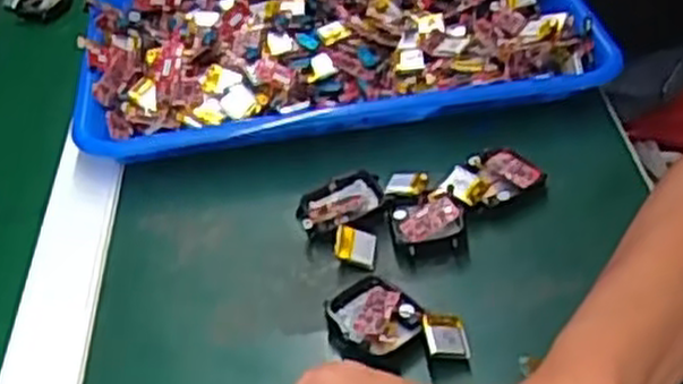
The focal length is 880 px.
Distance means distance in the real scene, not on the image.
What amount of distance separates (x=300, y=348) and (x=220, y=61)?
21.0cm

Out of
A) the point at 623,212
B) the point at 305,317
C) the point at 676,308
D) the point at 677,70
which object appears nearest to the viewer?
the point at 676,308

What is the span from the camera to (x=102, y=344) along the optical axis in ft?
1.405

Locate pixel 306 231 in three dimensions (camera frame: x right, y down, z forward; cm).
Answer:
(-1.9, 2.1, 46.8)

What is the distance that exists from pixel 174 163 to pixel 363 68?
13.0cm

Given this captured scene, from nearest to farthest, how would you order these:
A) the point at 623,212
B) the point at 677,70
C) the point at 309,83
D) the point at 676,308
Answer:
1. the point at 676,308
2. the point at 623,212
3. the point at 309,83
4. the point at 677,70

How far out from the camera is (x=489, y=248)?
0.463 metres

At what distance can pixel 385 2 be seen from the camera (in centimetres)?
61.2

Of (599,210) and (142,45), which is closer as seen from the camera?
(599,210)

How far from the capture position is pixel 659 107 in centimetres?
100.0

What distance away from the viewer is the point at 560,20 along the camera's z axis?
0.569 meters

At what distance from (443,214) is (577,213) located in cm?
7.8

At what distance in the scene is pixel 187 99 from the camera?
20.85 inches

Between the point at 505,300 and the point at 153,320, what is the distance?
0.174 m

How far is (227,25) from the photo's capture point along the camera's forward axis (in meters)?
0.567

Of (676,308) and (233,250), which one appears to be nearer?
(676,308)

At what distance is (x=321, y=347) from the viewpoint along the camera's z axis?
1.386 feet

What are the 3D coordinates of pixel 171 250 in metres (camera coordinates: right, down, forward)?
(-0.093, 0.032, 0.480)

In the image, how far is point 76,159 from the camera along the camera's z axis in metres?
0.509

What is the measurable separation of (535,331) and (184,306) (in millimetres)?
172

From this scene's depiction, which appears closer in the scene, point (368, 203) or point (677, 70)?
point (368, 203)

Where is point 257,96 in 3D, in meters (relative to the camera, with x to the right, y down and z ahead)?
(-0.050, -0.057, 0.522)

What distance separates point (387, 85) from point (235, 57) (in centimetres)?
9.7
